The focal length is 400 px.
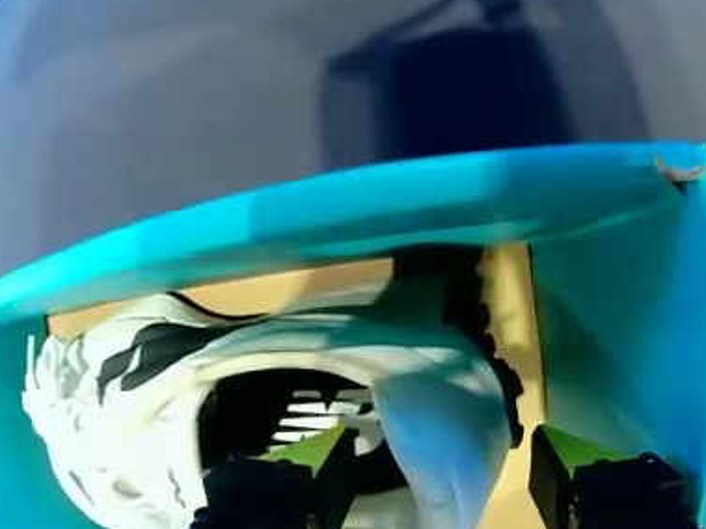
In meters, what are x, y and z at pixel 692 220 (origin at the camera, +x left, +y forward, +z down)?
(-0.057, 0.049, -0.008)

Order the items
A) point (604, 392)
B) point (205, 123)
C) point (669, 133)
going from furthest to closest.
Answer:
point (205, 123) → point (669, 133) → point (604, 392)

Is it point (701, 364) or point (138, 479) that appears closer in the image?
point (701, 364)

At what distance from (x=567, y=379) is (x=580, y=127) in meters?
0.133

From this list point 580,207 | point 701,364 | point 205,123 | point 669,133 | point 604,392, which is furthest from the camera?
point 205,123

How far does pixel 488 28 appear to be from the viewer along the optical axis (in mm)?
185

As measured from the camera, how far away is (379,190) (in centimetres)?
5.9

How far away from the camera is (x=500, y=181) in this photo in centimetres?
5.6

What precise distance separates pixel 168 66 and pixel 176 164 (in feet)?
0.250

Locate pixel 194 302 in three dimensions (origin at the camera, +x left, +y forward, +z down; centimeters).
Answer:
(9.4, 21.8, 2.1)

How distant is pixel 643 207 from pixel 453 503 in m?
0.074

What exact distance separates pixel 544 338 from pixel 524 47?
0.160m

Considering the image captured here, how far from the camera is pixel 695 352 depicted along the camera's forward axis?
0.051 metres

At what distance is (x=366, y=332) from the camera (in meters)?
0.120

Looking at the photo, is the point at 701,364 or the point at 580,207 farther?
the point at 580,207

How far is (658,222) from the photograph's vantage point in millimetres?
60

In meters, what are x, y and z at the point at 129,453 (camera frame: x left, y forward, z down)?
(0.094, 0.126, 0.071)

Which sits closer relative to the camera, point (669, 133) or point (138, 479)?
point (138, 479)

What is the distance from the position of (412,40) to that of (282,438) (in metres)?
0.213

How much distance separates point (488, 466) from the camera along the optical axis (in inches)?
3.23

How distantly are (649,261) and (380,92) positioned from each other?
0.168 metres

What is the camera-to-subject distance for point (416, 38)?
194 mm

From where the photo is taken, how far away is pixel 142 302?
217mm
